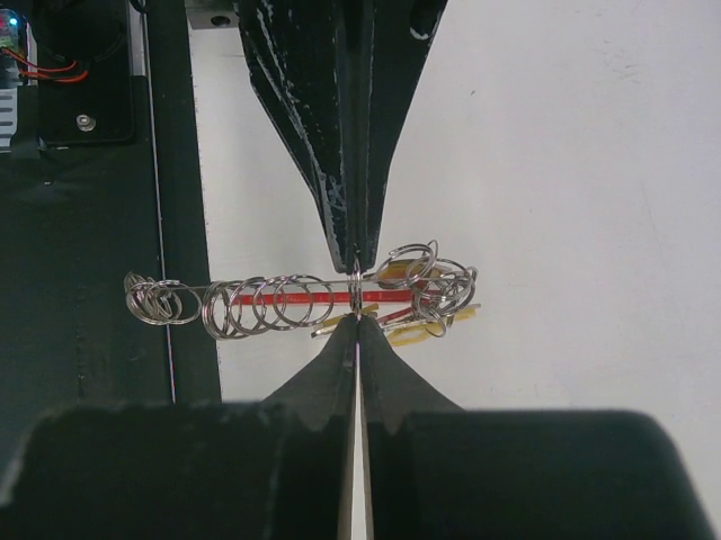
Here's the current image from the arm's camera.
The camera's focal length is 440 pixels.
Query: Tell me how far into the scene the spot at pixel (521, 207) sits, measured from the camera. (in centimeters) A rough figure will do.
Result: 43 cm.
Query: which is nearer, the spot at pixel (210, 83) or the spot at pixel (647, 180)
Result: The spot at pixel (210, 83).
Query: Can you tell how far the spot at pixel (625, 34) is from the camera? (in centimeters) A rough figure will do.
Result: 50 cm.
